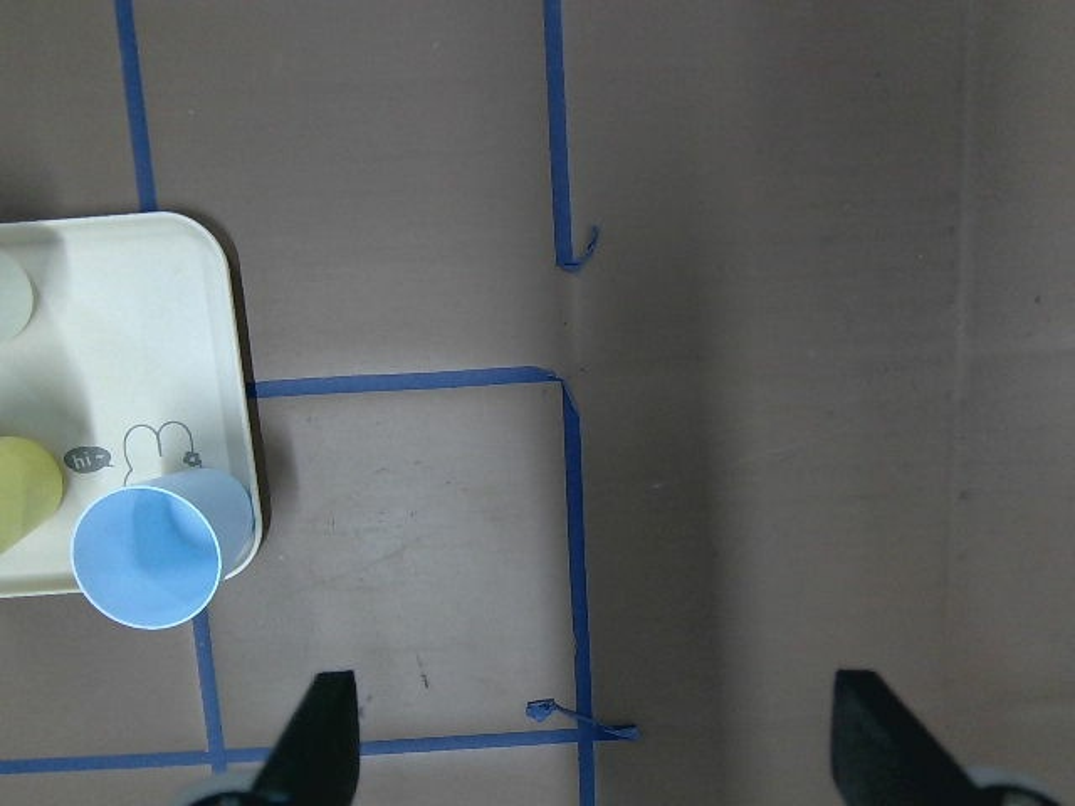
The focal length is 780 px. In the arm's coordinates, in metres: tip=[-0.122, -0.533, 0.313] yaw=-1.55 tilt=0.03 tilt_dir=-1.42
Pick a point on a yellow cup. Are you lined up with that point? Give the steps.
Yellow cup: at (31, 479)
Where the gripper would land: (551, 443)
Error right in the image ≈ -0.294 m
Error up in the image ≈ -0.008 m
Image right, in the arm's axes = (cos(yaw), sin(yaw)) = (cos(-1.55), sin(-1.55)) = (0.021, -1.000)
Image up, in the arm's axes = (-sin(yaw), cos(yaw)) = (1.000, 0.021)
Move = error right × image right + error up × image up = -0.294 × (0.021, -1.000) + (-0.008) × (1.000, 0.021) = (-0.014, 0.294) m
New position = tip + move = (-0.122, -0.533) + (-0.014, 0.294) = (-0.136, -0.239) m
Length of the move = √((-0.014)² + 0.294²) = 0.294 m
Lined up (within 0.02 m)? 0.294 ≥ 0.02, so no
